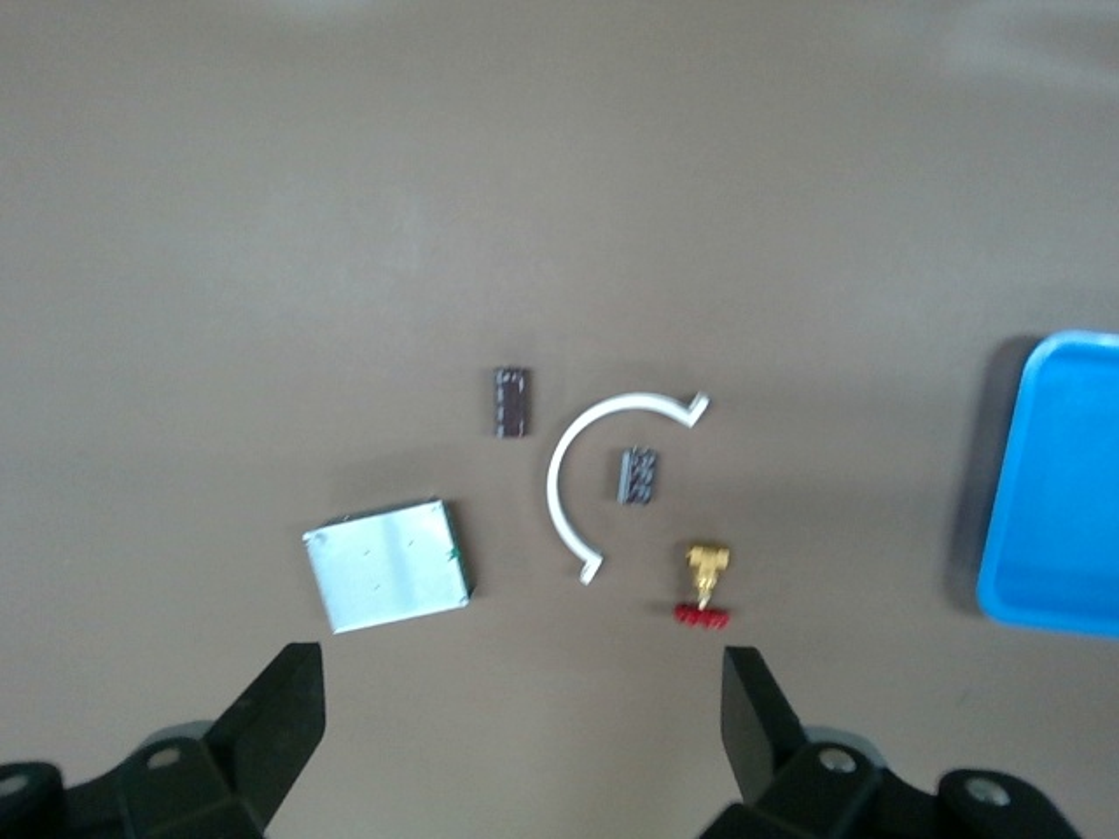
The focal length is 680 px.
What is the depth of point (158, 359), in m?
0.63
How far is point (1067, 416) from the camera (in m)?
0.60
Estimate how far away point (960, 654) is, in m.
0.64
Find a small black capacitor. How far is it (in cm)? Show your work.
Position in the image: (640, 478)
Endpoints: (634, 503), (640, 448)
Size in the image = √((640 − 634)² + (503 − 448)²) = 55 px
Real size ≈ 5.0 cm
Distance from the camera = focal length × real size ÷ size in the image = 680 × 5.0 ÷ 55 = 61.8 cm
